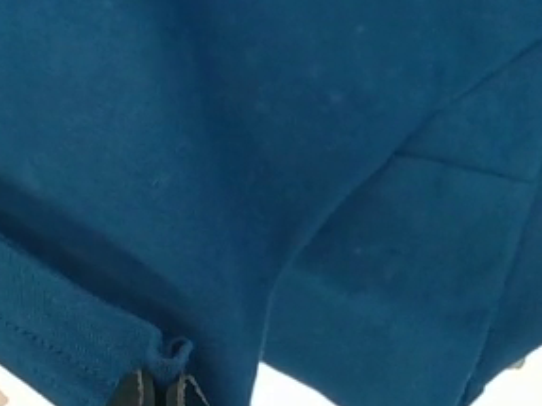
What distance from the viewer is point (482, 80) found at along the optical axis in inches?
7.88

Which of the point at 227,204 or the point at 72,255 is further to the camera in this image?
the point at 227,204

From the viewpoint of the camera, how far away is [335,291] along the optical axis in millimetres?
220

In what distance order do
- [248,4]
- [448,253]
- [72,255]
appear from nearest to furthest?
[72,255] → [248,4] → [448,253]

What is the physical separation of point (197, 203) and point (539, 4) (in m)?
0.09

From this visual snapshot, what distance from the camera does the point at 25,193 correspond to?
0.592ft

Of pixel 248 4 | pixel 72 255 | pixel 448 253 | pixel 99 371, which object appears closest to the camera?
pixel 99 371

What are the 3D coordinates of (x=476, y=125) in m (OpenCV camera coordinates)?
(0.052, -0.019, 0.204)

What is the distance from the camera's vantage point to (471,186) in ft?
0.68

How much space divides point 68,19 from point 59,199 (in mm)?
44

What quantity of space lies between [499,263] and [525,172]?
0.085 ft

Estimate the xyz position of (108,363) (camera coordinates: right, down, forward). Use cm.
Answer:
(-3.4, 3.4, 15.2)

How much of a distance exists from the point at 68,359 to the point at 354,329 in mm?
95

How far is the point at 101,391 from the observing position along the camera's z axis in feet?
0.50

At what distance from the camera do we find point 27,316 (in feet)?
0.52

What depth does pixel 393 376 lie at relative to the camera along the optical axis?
223mm

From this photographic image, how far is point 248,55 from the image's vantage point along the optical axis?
0.648 feet

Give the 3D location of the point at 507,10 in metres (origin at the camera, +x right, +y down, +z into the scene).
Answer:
(0.055, -0.045, 0.192)

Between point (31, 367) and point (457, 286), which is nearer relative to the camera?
point (31, 367)

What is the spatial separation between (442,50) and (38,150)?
0.10 metres

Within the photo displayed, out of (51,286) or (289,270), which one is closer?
(51,286)

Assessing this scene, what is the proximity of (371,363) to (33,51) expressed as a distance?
0.13m

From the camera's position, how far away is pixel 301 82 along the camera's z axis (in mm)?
199
